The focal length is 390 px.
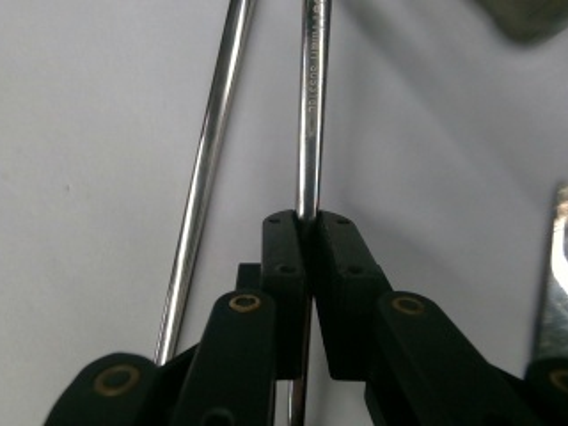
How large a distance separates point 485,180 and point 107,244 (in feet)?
0.40

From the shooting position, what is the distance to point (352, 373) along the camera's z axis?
0.07 meters

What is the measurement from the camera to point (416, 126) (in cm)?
12.0

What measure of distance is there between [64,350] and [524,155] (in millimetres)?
159

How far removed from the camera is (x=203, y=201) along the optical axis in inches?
4.80

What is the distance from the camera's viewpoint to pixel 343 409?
11.7 cm

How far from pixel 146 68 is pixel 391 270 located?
3.95 inches

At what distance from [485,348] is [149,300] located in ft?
0.35

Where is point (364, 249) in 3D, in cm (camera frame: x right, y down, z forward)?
(1.7, 0.8, 8.2)

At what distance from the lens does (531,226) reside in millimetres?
120

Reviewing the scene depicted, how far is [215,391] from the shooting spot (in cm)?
4.9

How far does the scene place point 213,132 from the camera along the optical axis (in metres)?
0.12

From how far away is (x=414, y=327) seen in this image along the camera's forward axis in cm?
6.2

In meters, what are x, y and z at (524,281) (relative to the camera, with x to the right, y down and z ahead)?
(0.073, 0.021, 0.120)

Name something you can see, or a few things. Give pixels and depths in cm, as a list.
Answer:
- white desk [23,134]: 12.3 cm
